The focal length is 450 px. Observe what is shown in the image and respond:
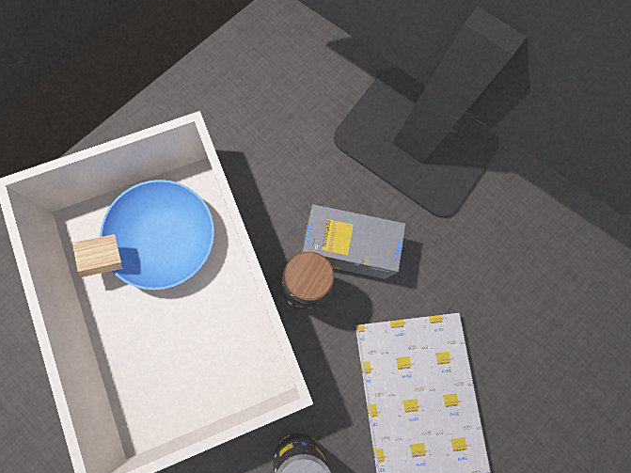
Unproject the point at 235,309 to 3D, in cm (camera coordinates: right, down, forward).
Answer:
(-11.3, 10.3, 63.0)

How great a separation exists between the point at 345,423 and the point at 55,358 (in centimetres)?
37.1

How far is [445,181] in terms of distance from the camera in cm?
69.3

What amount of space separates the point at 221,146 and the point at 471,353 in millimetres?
475

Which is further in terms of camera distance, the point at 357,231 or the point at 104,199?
the point at 104,199

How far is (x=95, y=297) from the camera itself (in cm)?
61.6

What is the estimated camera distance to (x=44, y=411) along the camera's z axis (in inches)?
22.87

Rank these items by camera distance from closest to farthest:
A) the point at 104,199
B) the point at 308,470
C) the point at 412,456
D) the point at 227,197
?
the point at 308,470, the point at 227,197, the point at 412,456, the point at 104,199

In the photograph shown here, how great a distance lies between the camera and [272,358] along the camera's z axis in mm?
620

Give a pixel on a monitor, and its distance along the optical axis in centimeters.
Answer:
(542, 99), 49.3 centimeters

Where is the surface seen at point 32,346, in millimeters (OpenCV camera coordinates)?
(-387, 150, 597)

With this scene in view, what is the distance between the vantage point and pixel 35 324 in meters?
0.492

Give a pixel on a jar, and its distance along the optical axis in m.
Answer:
[307, 279], 0.519 m

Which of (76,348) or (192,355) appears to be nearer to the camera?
(76,348)

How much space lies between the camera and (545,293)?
0.678 metres

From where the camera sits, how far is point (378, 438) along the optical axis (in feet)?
1.936

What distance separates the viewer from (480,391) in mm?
639

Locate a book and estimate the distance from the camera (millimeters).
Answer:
(421, 402), 605 millimeters

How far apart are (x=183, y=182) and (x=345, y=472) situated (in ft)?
1.517

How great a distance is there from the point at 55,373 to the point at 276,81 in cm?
51.4
